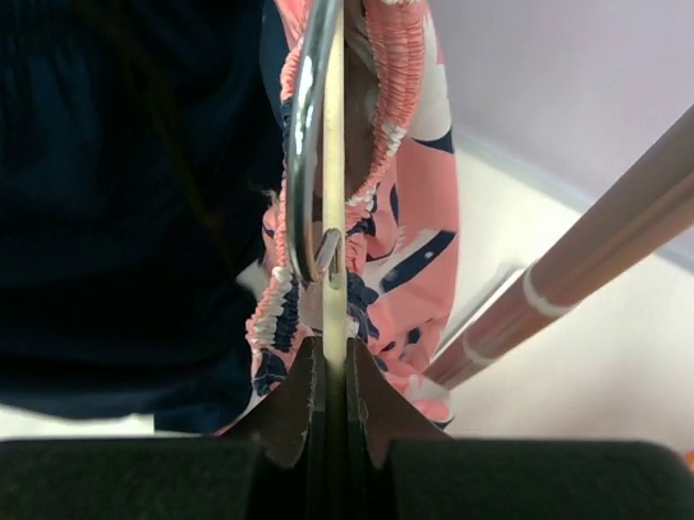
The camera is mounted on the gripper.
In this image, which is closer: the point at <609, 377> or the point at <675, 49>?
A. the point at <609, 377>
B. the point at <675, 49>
B
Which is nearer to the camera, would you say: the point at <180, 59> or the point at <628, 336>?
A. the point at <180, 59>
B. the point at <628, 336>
A
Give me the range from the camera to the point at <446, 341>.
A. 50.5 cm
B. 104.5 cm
A
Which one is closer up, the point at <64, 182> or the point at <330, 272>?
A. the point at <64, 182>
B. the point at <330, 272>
B
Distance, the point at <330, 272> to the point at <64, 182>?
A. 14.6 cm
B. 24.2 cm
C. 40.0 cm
A
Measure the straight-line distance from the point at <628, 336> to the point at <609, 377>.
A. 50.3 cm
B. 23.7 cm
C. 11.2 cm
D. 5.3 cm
D
